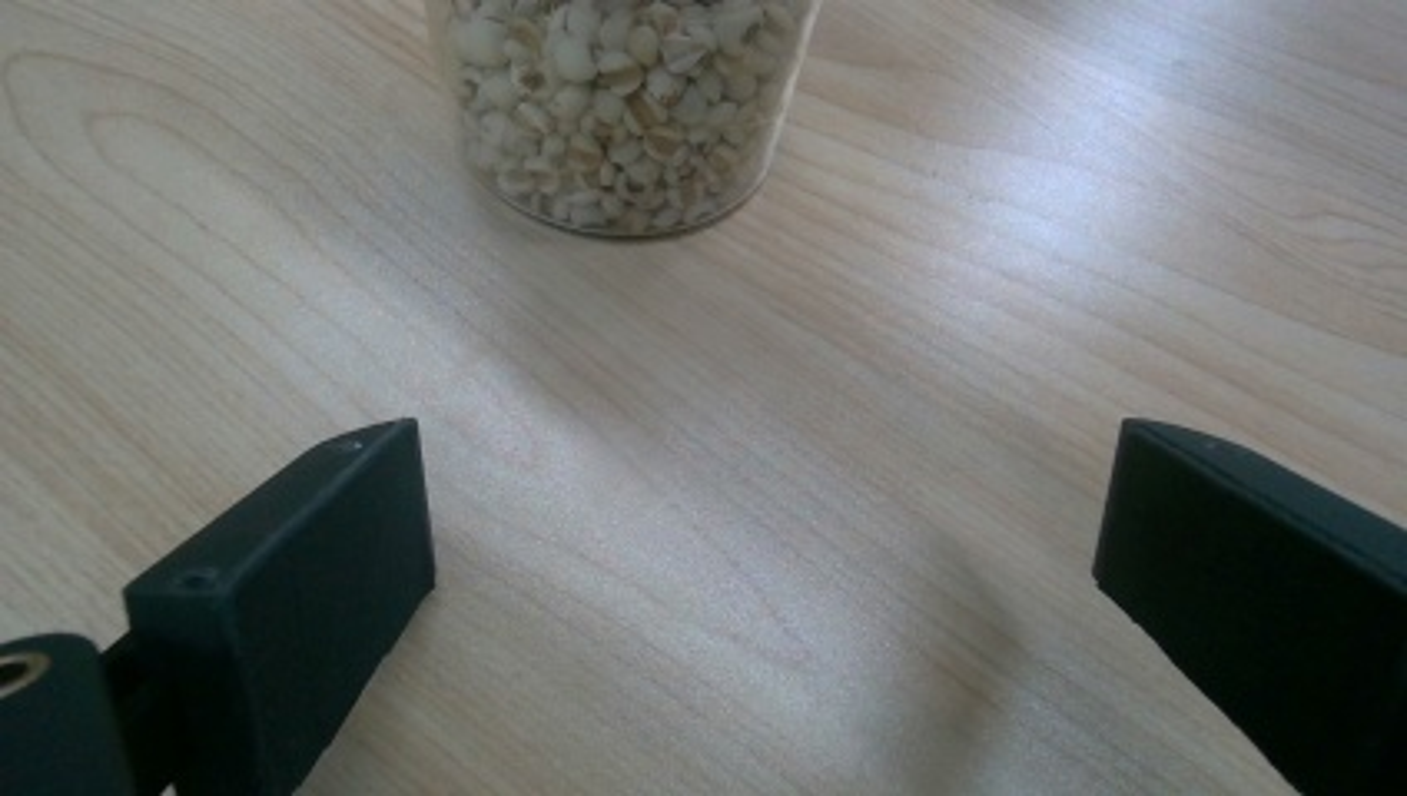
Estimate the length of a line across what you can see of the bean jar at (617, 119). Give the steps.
Actual span ≈ 5.8 cm
Opposite edges: (459, 119), (784, 119)
Apparent span = 784 - 459 = 325 px
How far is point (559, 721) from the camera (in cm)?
9.5
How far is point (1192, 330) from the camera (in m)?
0.147
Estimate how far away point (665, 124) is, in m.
0.115
